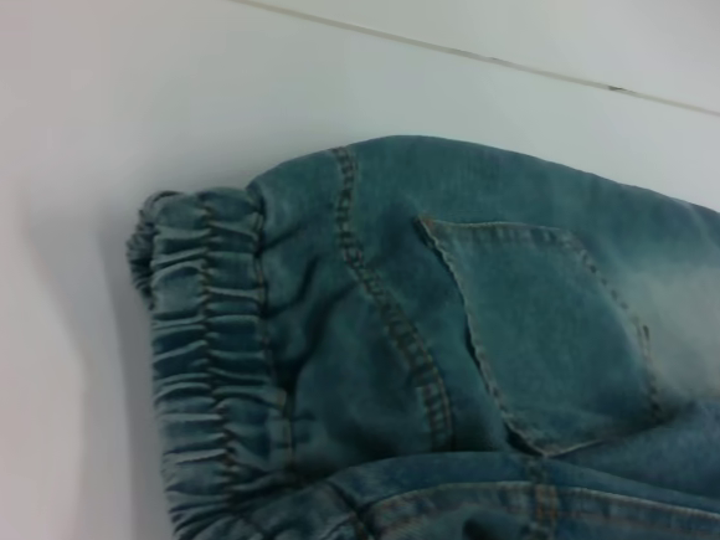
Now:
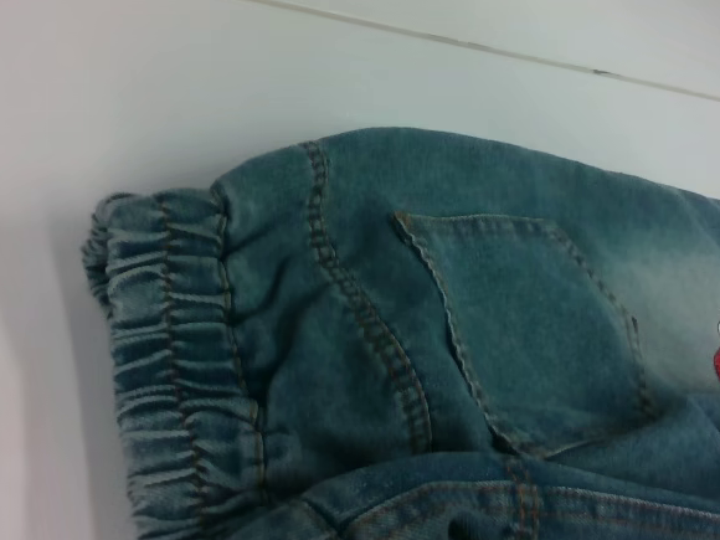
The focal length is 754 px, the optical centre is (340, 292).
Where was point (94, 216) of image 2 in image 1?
[142, 212]
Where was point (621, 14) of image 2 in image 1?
[637, 33]
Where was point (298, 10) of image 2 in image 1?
[328, 23]
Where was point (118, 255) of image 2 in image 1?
[163, 250]
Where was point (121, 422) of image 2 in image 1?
[157, 406]
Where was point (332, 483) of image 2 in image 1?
[355, 470]
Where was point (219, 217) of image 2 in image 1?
[255, 216]
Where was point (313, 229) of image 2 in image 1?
[341, 230]
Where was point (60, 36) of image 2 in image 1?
[106, 42]
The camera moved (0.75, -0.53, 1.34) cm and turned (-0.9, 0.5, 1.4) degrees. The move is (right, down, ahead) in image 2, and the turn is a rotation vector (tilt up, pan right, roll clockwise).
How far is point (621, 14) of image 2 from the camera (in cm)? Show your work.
Same point in image 1: (637, 33)
Lens distortion: small
With the camera's turn undone = (637, 33) rotated by (0.9, -0.5, -1.4) degrees = (625, 13)
Disparity in x = 625 - 621 = 4 px, too small to triangulate
Depth by eye ~ 55.3 cm
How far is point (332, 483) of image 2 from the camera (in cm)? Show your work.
Same point in image 1: (355, 470)
Lens distortion: small
With the camera's turn undone = (355, 470) rotated by (0.9, -0.5, -1.4) degrees = (353, 457)
Disparity in y = 457 - 483 = -26 px
Pixels from centre = 457 - 292 = 165 px
Depth = (focal length * move down - pixels from centre * move ahead) / disparity = (754 * (-0.53) - 165 * 1.34) / (-26) = (-399.62 - 221.1) / (-26) = -620.72 / (-26) = 23.9 cm
